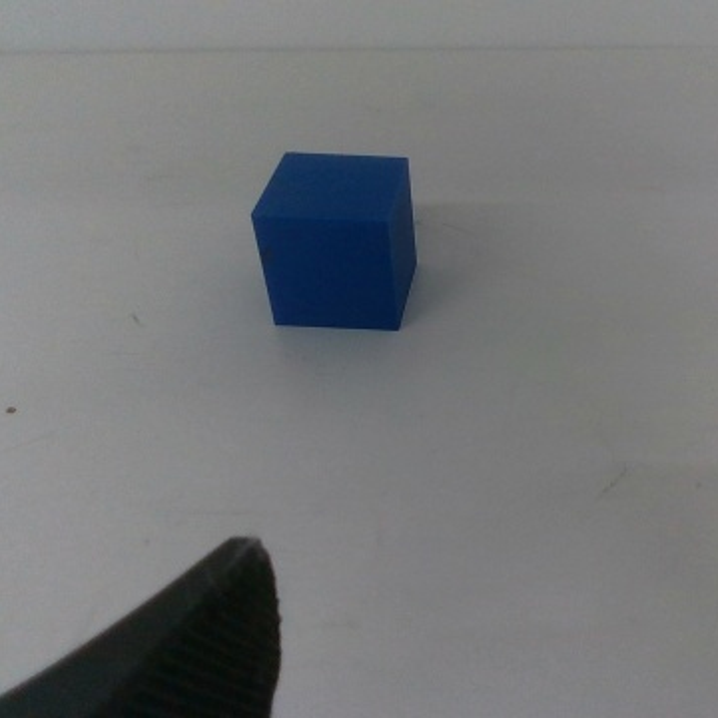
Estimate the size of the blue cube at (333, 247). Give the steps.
Real size ≈ 6.9 cm
Edge pixels: (330, 326), (337, 156)
Apparent size = √((337 − 330)² + (326 − 156)²) = 170 px
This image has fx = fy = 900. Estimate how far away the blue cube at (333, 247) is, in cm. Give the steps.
Depth = focal length × real size ÷ apparent size = 900 × 6.9 ÷ 170 = 36.5 cm
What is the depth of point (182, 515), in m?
0.29
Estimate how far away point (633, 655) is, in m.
0.25
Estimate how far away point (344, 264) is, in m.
0.35
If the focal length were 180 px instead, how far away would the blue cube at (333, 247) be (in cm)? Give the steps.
Depth = focal length × real size ÷ apparent size = 180 × 6.9 ÷ 170 = 7.3 cm
